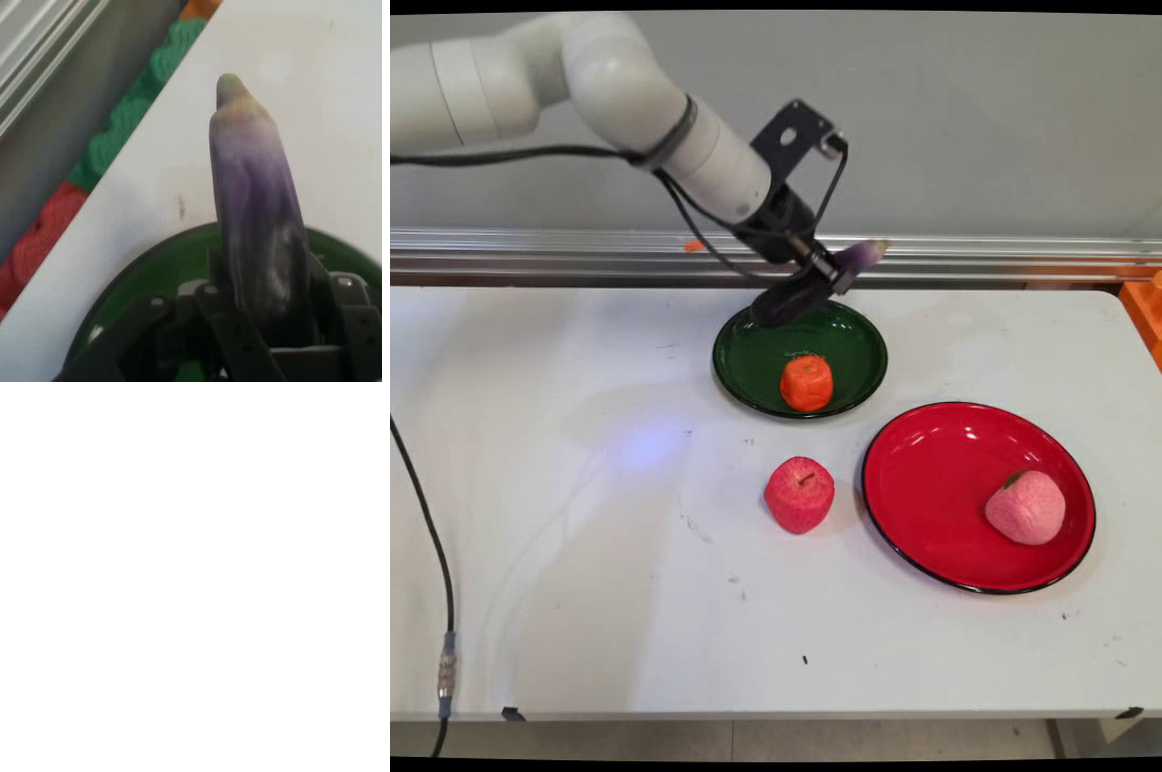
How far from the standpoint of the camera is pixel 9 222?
1.816 feet

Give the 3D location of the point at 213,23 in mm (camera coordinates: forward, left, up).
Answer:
(401, -18, 139)

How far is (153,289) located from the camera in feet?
0.970

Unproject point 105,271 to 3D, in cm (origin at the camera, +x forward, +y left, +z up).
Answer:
(31.9, 5.7, -5.4)

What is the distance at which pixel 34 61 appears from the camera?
0.447m

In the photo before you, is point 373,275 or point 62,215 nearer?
point 373,275

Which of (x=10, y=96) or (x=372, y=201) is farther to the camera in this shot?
(x=10, y=96)

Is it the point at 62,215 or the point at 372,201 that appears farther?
the point at 62,215

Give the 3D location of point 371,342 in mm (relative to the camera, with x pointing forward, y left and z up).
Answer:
(105, -38, -32)

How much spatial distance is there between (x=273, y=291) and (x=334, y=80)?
27.5 centimetres

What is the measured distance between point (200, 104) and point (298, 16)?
0.117 metres

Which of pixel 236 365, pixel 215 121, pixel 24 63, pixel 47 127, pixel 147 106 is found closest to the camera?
pixel 236 365

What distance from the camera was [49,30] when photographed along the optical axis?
44.7 cm

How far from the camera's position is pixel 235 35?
0.396 m

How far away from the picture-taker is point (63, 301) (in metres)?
0.312

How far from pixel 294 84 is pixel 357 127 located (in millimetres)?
58

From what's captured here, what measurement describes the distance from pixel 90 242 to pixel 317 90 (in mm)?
205

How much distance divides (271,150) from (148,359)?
7.4 cm

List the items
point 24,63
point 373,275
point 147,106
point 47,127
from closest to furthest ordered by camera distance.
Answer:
point 373,275 → point 24,63 → point 47,127 → point 147,106

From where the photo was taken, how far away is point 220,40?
1.293 feet

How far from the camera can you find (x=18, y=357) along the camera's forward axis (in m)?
0.298

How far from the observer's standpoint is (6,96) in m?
0.435

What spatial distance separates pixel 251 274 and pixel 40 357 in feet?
0.675
